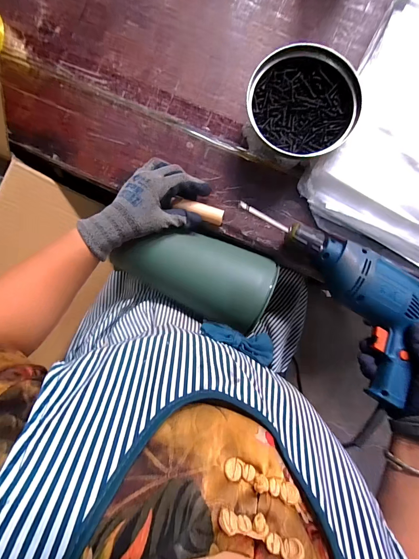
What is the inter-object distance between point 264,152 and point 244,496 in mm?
429

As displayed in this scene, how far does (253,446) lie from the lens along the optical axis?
19.1 cm

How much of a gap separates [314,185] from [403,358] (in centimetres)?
27.0

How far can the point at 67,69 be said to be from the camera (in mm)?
438

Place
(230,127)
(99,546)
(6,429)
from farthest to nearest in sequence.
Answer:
(230,127)
(6,429)
(99,546)

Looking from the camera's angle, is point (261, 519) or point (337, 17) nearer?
point (261, 519)

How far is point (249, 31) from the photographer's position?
0.43 m

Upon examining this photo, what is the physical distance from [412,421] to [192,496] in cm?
33.9

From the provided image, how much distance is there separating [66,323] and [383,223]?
58.6 centimetres

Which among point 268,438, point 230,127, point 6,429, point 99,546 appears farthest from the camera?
point 230,127

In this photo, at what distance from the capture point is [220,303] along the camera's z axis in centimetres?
39.7

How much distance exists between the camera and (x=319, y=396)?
3.635 feet

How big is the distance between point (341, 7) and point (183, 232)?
0.43 metres

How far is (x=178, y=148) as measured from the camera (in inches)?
17.18

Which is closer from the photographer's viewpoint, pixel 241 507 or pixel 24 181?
pixel 241 507

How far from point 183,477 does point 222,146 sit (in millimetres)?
428

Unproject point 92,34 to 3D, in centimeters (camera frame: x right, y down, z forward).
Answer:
(-18.6, -38.8, 43.8)

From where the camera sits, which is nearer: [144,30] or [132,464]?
[132,464]

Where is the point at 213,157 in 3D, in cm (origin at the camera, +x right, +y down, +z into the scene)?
(0.7, -19.2, 43.5)

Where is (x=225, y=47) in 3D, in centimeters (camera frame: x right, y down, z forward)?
(2.6, -36.5, 43.7)

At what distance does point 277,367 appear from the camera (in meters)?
0.48

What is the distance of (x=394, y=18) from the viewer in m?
0.40

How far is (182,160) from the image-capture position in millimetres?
434
